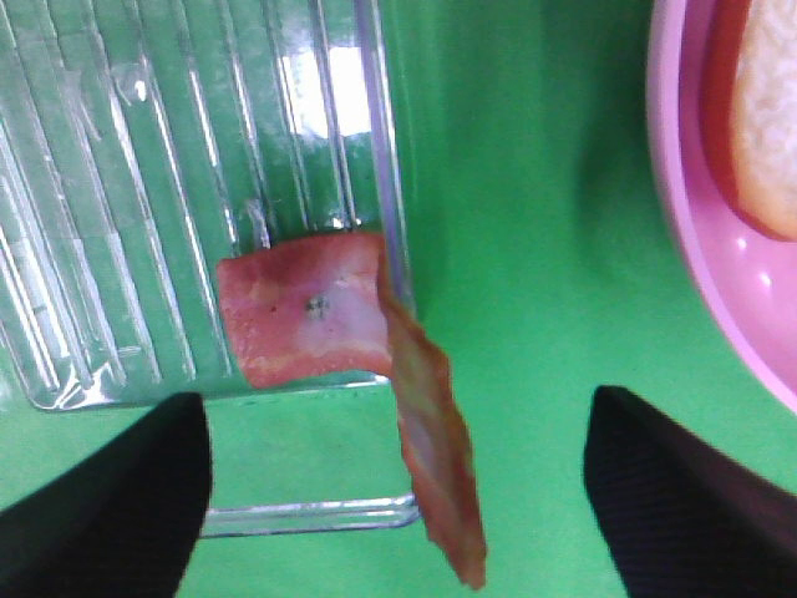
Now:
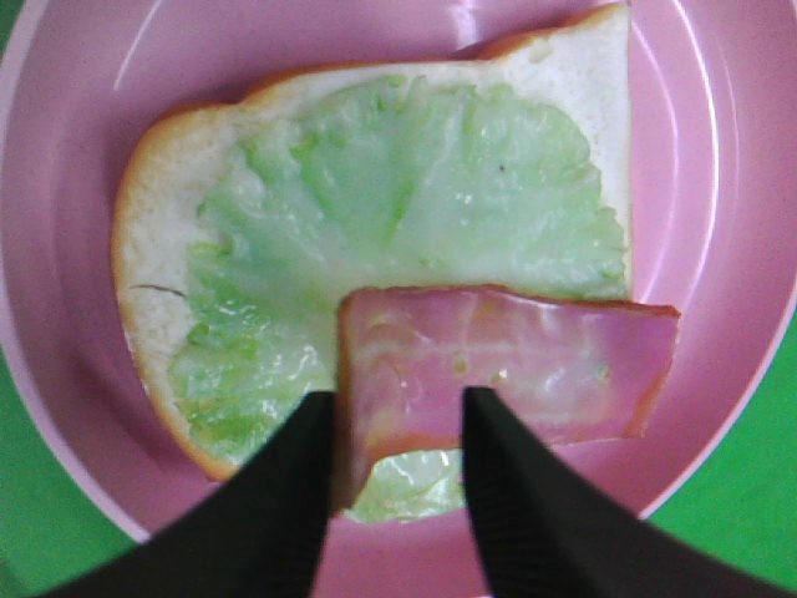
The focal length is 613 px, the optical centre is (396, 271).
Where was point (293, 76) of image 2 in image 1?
out of view
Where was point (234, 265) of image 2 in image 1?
out of view
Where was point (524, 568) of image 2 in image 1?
on the gripper
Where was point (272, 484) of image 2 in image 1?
on the gripper
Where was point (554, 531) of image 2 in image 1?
on the gripper
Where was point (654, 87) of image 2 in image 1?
out of view
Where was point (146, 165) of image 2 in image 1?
out of view
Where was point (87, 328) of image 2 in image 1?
out of view
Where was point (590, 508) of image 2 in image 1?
on the gripper
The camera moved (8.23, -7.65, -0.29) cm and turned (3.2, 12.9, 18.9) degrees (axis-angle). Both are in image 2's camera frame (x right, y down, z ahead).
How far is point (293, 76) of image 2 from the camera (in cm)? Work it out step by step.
Match in image 1: out of view, so can't triangulate
Depth by eye ≈ 13.9 cm
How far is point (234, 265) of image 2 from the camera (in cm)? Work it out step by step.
Match in image 1: out of view, so can't triangulate
Depth by eye ≈ 14.1 cm
